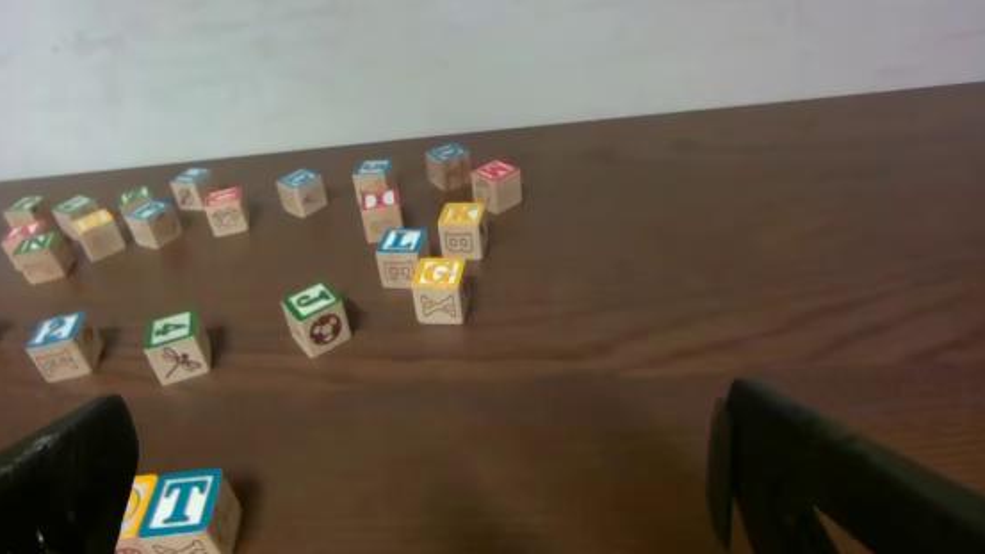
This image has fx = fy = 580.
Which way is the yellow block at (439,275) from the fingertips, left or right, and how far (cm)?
right: 1.3 centimetres
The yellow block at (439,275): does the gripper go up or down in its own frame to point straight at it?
down
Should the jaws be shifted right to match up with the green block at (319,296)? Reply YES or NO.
NO
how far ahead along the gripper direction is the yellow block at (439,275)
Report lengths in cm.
24.1 centimetres
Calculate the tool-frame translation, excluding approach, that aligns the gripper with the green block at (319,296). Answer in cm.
left: 6.0 centimetres, down: 11.3 centimetres
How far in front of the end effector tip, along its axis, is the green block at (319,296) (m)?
0.234 metres
